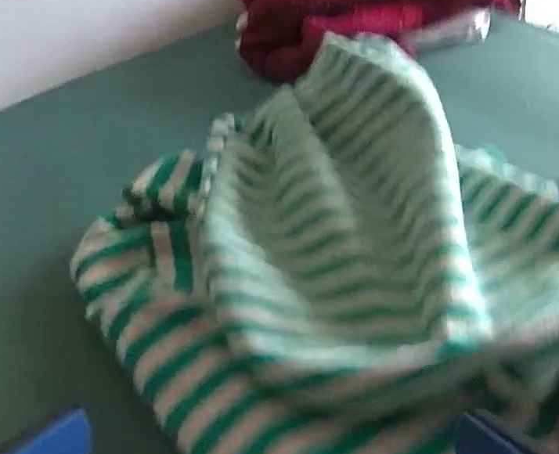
Operator: What distance is point (x=334, y=282) from the camera at, in meters?
Robot: 0.250m
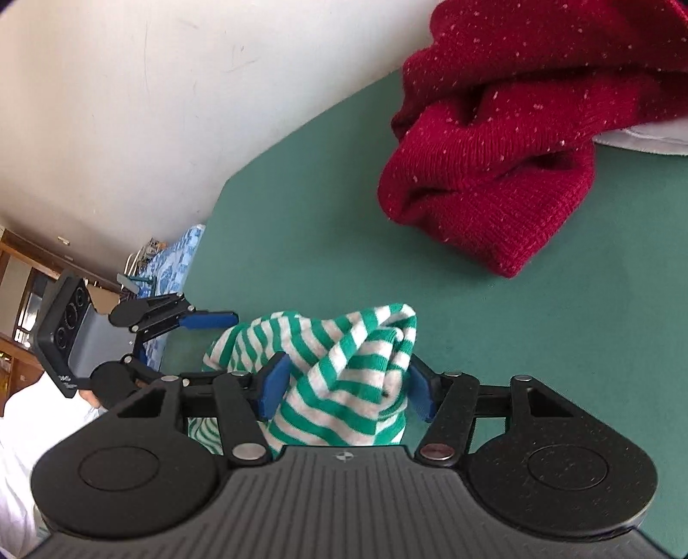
Operator: What distance is point (x=523, y=298) from the camera at, in meters?
Robot: 0.133m
